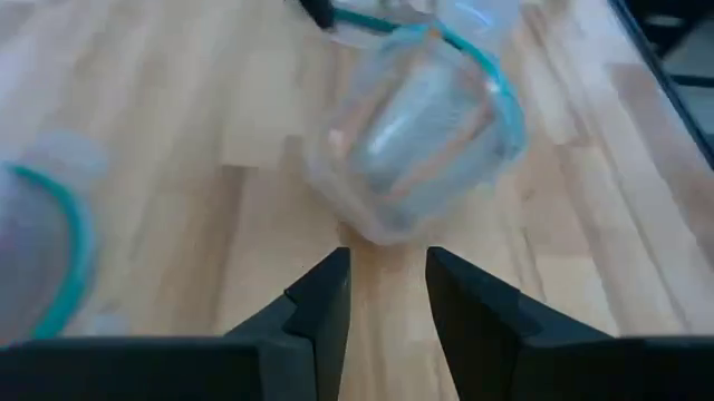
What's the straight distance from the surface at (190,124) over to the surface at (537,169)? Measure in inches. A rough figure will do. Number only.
11
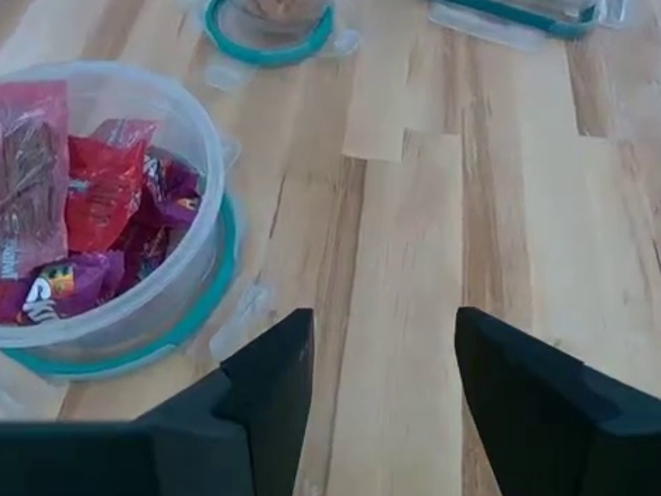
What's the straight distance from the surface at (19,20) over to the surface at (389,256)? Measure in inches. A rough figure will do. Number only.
15
